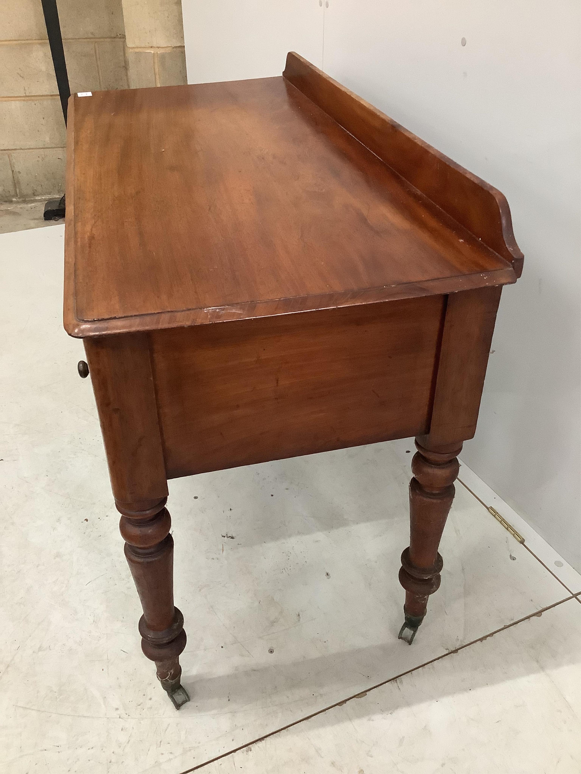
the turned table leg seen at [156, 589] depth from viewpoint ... 5.3 ft
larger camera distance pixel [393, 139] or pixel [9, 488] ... Pixel [9, 488]
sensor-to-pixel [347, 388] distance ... 5.0 ft
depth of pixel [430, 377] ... 5.0 ft
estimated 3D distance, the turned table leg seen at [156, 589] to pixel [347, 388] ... 1.5 ft
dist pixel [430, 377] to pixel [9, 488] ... 3.7 ft
